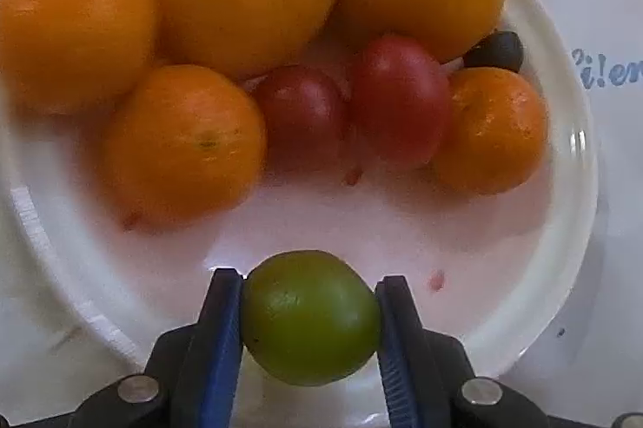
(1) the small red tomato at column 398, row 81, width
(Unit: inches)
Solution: 1.2 in.
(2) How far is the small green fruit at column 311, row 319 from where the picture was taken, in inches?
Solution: 4.2 in.
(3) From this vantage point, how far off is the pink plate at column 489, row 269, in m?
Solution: 0.169 m.
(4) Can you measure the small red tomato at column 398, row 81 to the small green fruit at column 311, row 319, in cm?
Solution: 7.5 cm.
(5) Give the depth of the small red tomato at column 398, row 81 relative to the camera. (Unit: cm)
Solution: 15.1 cm.
